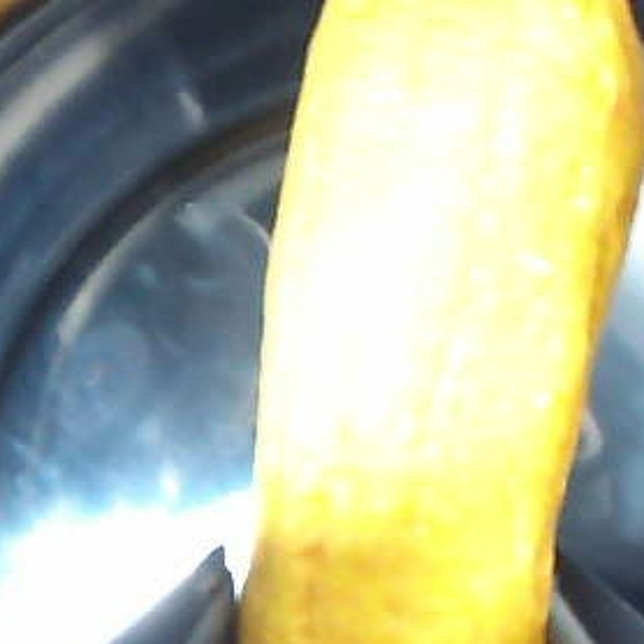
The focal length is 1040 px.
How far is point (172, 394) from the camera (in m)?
0.190
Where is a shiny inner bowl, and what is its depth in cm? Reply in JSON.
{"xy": [10, 508], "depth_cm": 17.9}
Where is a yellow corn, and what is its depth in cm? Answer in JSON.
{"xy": [429, 394], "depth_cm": 10.4}
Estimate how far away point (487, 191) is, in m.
0.106
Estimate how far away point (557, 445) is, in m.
0.107
